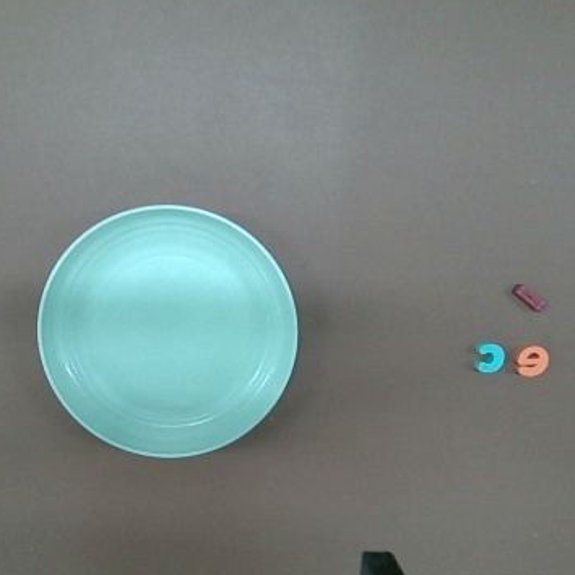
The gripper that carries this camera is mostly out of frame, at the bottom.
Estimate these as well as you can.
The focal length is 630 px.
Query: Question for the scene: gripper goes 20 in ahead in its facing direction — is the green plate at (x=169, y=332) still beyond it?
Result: no
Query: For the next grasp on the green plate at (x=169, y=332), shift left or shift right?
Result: left
